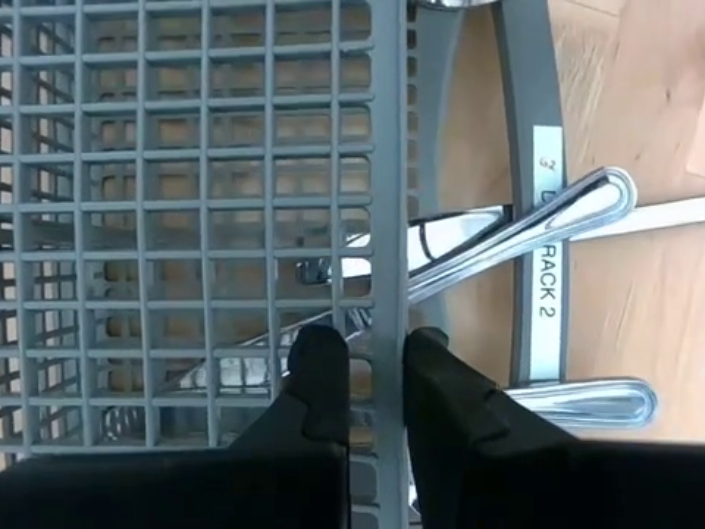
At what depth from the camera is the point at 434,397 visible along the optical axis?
0.249 feet

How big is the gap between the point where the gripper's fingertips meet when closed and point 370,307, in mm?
10

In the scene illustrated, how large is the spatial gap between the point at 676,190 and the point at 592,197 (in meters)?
0.081

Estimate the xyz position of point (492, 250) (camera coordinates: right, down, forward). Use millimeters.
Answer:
(50, -5, 174)

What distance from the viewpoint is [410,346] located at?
0.322 ft

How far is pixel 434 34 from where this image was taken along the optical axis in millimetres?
197

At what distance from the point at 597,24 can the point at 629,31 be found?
0.016m

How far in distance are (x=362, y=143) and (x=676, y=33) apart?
19.7cm

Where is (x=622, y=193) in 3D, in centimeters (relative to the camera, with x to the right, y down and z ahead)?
(9.3, -2.5, 17.0)

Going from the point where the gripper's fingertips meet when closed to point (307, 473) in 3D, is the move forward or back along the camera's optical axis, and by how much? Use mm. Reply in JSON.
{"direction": "back", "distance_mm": 73}

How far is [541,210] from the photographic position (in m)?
0.171

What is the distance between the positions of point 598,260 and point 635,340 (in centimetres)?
4.0

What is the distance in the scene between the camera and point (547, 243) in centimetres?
17.3

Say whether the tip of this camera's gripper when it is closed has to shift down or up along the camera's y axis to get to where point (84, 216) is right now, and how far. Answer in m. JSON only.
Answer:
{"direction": "up", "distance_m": 0.032}

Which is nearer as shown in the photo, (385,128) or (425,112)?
(385,128)

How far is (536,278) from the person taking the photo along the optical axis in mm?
173

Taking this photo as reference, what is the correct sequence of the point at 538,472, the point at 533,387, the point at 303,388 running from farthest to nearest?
1. the point at 533,387
2. the point at 303,388
3. the point at 538,472

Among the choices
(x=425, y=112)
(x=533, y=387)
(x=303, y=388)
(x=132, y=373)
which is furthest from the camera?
(x=425, y=112)

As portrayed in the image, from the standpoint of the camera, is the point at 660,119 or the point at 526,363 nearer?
the point at 526,363

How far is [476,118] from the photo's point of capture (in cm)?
20.7

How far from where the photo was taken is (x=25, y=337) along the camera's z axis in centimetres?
11.9

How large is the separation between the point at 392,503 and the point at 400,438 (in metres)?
0.015

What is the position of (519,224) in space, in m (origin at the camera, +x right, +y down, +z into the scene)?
(0.059, -0.014, 0.172)

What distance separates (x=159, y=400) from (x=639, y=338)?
0.670 feet

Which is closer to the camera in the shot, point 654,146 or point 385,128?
point 385,128

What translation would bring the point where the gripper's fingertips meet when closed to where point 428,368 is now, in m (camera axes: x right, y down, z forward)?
(0.009, -0.001, -0.024)

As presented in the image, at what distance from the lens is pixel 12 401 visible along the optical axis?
0.117 metres
